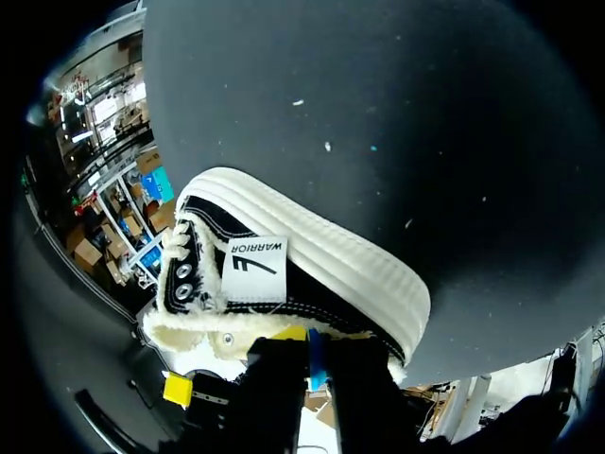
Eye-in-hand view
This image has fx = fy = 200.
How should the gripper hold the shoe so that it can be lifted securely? It should grip the shoe firmly by the edge of its fleece-lined collar and lift it gently.
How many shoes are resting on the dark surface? One shoe
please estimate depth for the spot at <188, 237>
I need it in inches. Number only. 5.0
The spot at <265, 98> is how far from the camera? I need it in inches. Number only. 3.3
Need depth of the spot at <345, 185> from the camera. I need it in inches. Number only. 3.6
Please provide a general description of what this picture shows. The picture shows a wide-angle view of a black and cream shoe with a fleecy lining and a white label lying on a dark surface beside a gripper, with cardboard boxes and shelving in the background.
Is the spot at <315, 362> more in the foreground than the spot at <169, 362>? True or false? true
